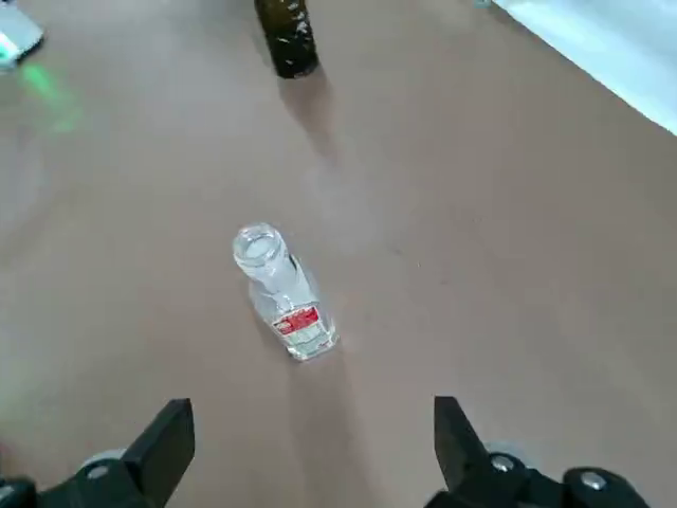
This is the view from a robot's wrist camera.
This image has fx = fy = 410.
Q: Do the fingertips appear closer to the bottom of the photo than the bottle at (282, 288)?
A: yes
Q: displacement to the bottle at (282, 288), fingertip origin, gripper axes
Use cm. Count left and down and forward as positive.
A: [+4.1, -0.4, +19.9]
